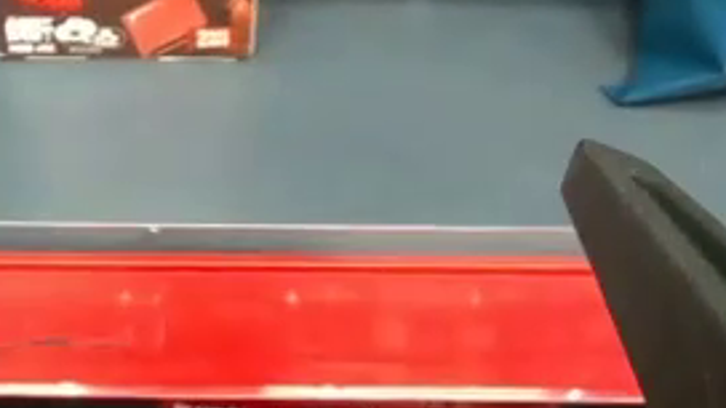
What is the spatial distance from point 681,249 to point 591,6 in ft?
0.928

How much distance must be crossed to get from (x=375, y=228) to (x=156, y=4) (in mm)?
119

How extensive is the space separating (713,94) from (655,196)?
0.737 ft

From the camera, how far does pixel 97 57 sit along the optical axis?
306 mm

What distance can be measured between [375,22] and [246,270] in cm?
14.8

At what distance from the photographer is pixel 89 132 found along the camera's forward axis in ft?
0.887

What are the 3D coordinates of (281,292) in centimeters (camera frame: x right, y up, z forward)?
(-2.2, -2.4, 23.9)

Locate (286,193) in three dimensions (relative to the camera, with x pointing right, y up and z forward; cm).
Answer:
(-2.2, 0.3, 25.6)

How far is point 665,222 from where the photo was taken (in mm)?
114

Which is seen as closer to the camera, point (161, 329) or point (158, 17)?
point (161, 329)

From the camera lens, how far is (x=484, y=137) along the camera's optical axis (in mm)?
290

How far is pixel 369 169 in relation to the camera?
0.270m

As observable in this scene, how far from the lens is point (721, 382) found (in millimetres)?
98

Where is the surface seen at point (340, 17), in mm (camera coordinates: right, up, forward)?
(-9, 73, 348)

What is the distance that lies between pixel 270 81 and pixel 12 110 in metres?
0.090

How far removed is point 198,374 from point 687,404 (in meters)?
0.161

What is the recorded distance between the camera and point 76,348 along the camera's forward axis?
23.4 centimetres

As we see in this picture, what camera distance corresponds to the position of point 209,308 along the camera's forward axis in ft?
0.777

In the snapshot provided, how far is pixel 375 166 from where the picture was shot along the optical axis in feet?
0.892
